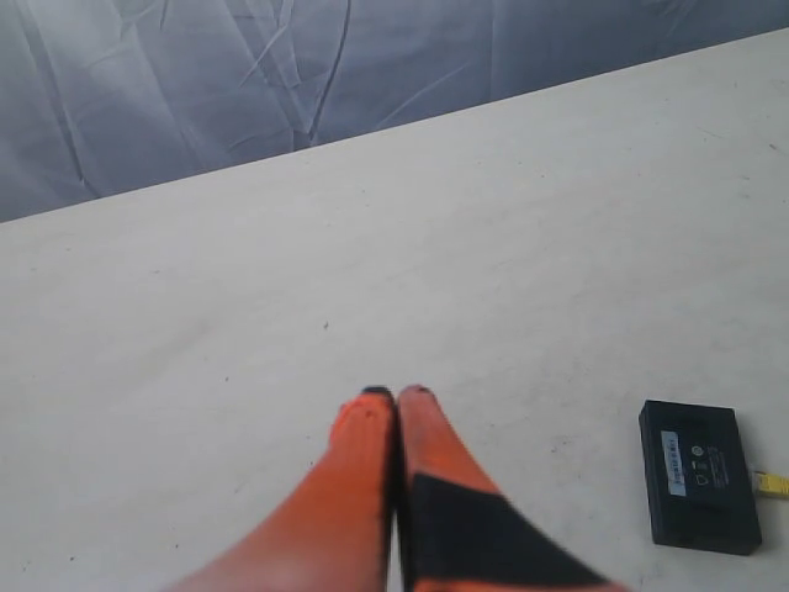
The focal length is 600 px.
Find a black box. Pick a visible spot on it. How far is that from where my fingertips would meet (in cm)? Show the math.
Where the fingertips would meet: at (401, 430), depth ~ 12.0 cm
Black box: at (699, 490), depth ~ 35.4 cm
Ahead = object depth - fingertip depth = 35.4 - 12.0 = 23.4 cm
Right of the fingertips ~ 17.5 cm
Down from the fingertips ~ 9.6 cm
Distance = sqrt(ahead**2 + right**2 + down**2) = sqrt(23.4**2 + 17.5**2 + 9.6**2) = 30.8 cm
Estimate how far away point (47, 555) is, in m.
0.377
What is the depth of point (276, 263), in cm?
53.0
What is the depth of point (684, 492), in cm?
35.4
